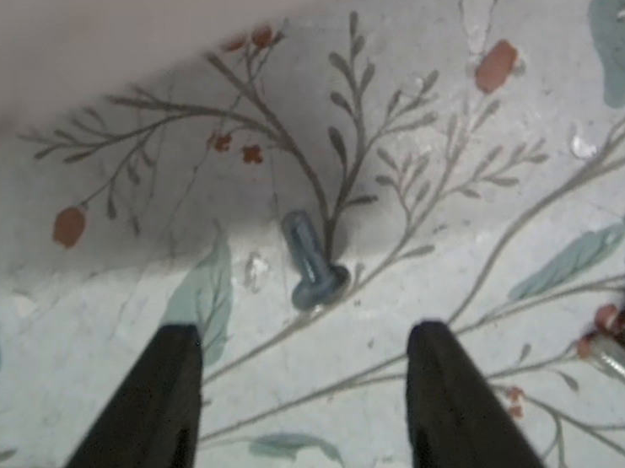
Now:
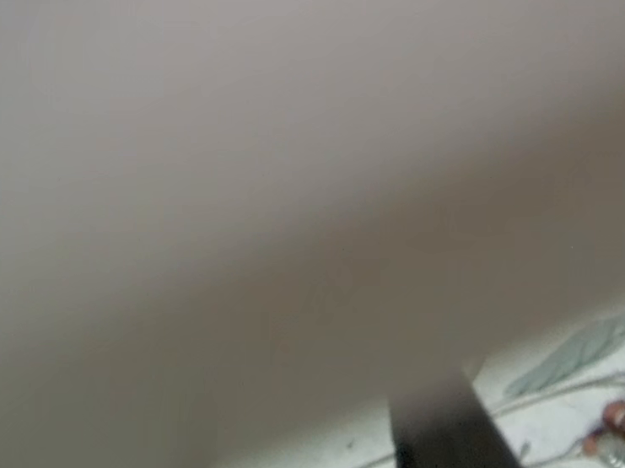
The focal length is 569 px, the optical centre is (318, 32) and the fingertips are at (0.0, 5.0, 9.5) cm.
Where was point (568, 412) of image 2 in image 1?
[565, 315]
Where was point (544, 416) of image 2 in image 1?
[543, 319]
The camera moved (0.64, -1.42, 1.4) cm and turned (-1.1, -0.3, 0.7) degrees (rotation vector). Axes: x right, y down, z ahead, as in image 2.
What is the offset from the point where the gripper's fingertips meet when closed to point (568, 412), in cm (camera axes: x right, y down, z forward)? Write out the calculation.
Match in image 1: (565, 315)
Lens distortion: small
Corrected for the turn = (565, 315) rotated by (1.1, 0.3, -0.7) degrees = (570, 299)
Shift in y = 299 − 412 = -113 px
Pixels from centre = 299 − 32 = 267 px
Depth = (focal length × move down − pixels from centre × move ahead) / shift = (569 × (-1.42) − 267 × 1.4) / (-113) = (-807.98 − 373.8) / (-113) = -1181.78 / (-113) = 10.5 cm
Right of the camera ≈ 4.6 cm
Down from the camera ≈ 6.6 cm
From the fingertips = (right, down, depth) − fingertips = (4.6, 6.6, 10.5) − (0.0, 5.0, 9.5) = (4.6, 1.6, 1.0) cm
Would the fingertips close on that exact spot? maybe
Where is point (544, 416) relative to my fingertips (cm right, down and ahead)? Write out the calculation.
Match in image 1: (543, 319)
Lens distortion: small
Corrected for the turn = (543, 319) rotated by (1.1, 0.3, -0.7) degrees = (548, 303)
Shift in y = 303 − 416 = -113 px
Pixels from centre = 303 − 32 = 271 px
Depth = (focal length × move down − pixels from centre × move ahead) / shift = (569 × (-1.42) − 271 × 1.4) / (-113) = (-807.98 − 379.4) / (-113) = -1187.38 / (-113) = 10.5 cm
Right of the camera ≈ 4.2 cm
Down from the camera ≈ 6.7 cm
From the fingertips = (right, down, depth) − fingertips = (4.2, 6.7, 10.5) − (0.0, 5.0, 9.5) = (4.2, 1.7, 1.0) cm
Would the fingertips close on that exact spot? no
